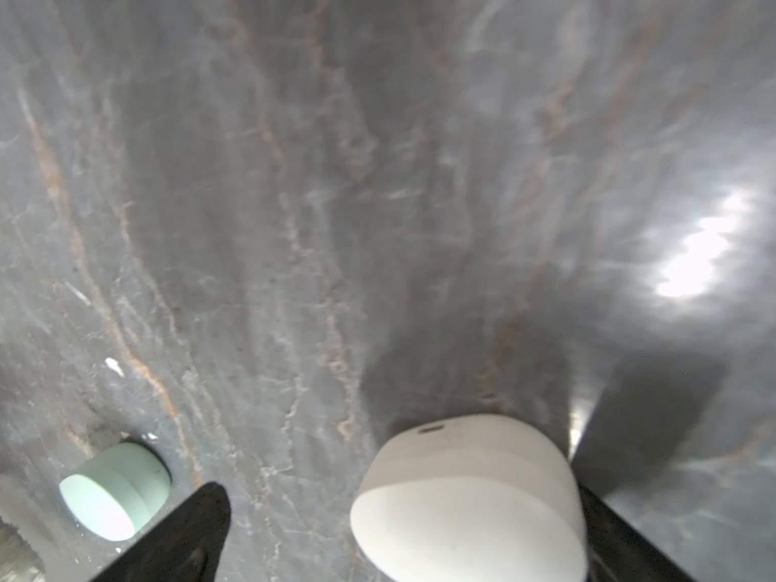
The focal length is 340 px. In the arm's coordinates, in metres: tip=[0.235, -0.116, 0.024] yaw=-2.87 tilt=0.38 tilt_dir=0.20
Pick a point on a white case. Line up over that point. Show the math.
White case: at (468, 507)
Going straight down, the gripper lands at: (392, 500)
Gap right in the picture: about 0.020 m
Gap up in the picture: about 0.016 m (as if seen from straight overhead; perspective puts the point's pixel below the landing spot)
Picture right, in the arm's axes = (cos(yaw), sin(yaw)) = (cos(-2.87), sin(-2.87)) = (-0.963, -0.268)
Picture up, in the arm's axes = (-sin(yaw), cos(yaw)) = (0.268, -0.963)
Move = gap right * picture right + gap up * picture up = 0.020 * (-0.963, -0.268) + 0.016 * (0.268, -0.963) = (-0.015, -0.021) m
New position = tip + move = (0.235, -0.116) + (-0.015, -0.021) = (0.220, -0.137) m
Length of the move = sqrt((-0.015)^2 + (-0.021)^2) = 0.026 m
Lined up before the move (within 0.02 m)? 0.026 >= 0.02, so no
